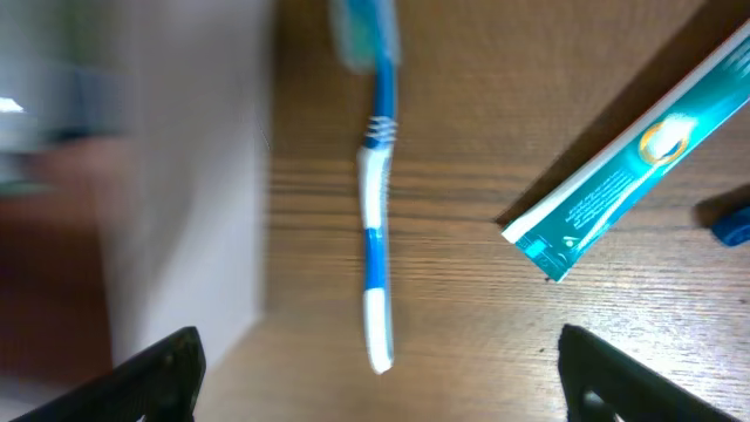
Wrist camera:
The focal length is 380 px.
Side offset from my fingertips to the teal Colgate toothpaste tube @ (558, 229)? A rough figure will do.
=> 0.08 meters to the right
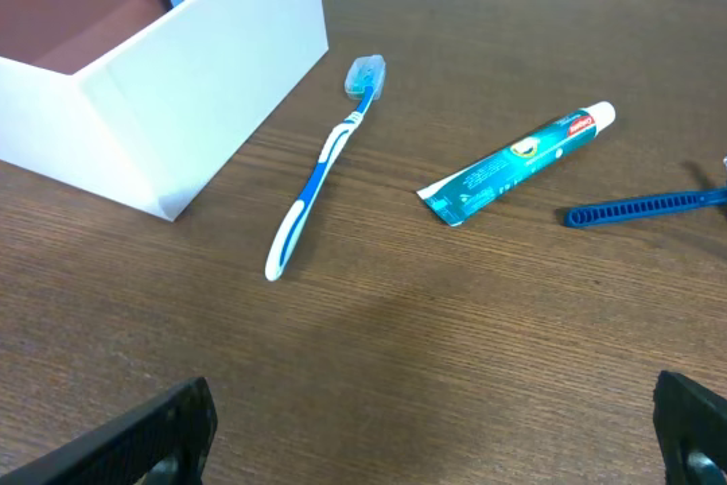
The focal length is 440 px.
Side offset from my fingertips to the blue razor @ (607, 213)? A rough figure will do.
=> 0.11 meters to the right
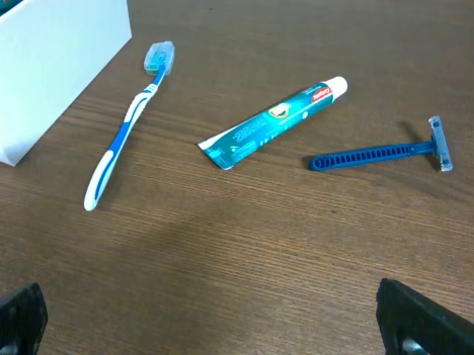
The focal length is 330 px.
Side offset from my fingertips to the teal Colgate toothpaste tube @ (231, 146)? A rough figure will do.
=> 0.02 meters to the right
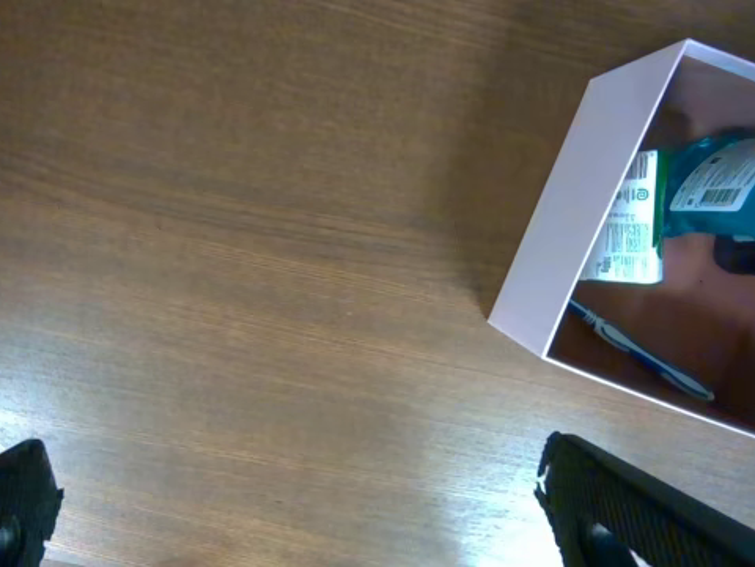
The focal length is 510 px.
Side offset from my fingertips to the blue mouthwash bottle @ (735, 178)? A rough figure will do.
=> 0.25 meters to the right
